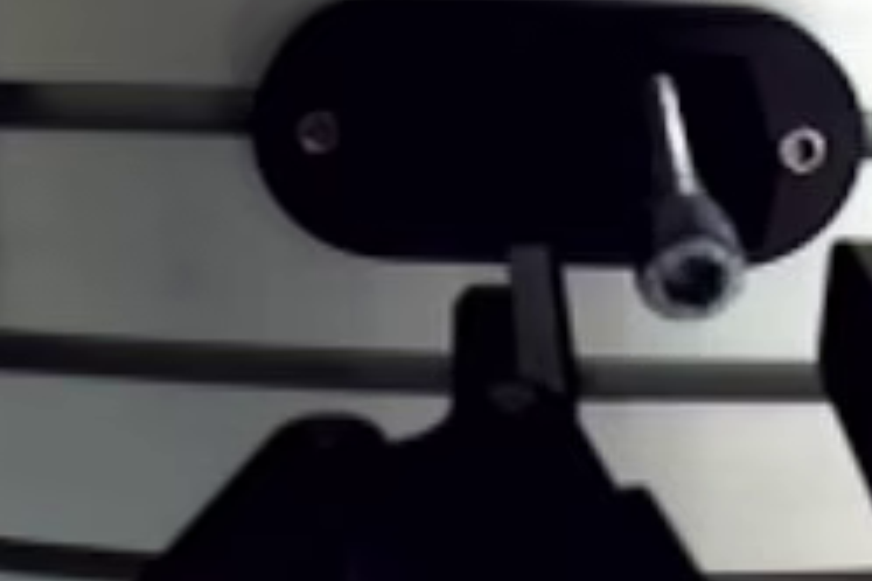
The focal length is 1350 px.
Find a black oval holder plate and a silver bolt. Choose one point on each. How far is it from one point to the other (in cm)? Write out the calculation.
Black oval holder plate: pixel (450, 120), depth: about 22.3 cm
Silver bolt: pixel (800, 141), depth: about 22.5 cm
Difference in the image plane: about 6.0 cm
Depth difference = 22.5 - 22.3 = 0.2 cm
Total distance = sqrt(difference in the image plane^2 + depth difference^2) = sqrt(6.0^2 + 0.2^2) = 6.0 cm
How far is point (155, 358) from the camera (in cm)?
25.6
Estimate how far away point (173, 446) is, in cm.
25.7
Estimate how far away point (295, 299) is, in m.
0.25
